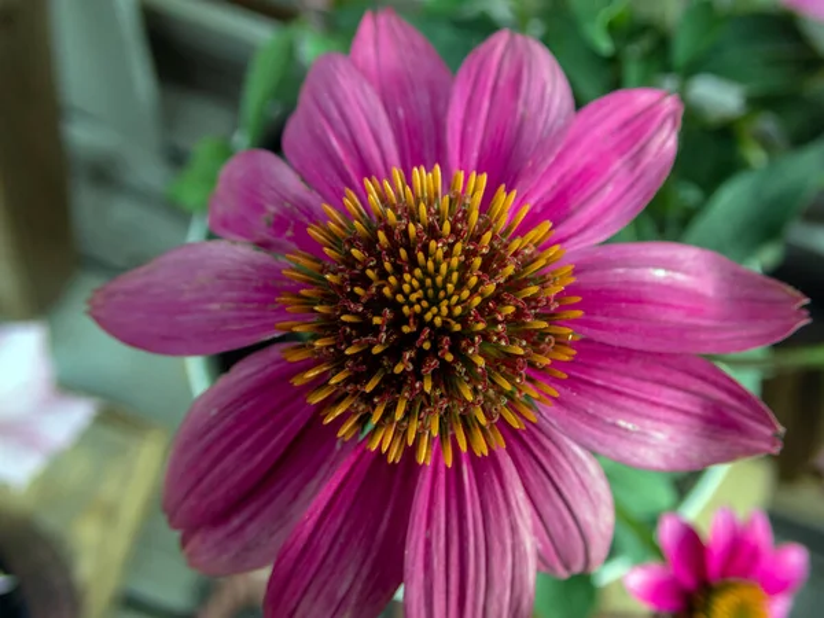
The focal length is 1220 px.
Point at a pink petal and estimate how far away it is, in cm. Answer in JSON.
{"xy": [679, 300], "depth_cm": 14.4}
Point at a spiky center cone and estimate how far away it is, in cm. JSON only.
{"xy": [430, 315], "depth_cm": 14.8}
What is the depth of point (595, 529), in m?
0.146
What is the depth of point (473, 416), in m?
0.150
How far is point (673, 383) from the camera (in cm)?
14.4
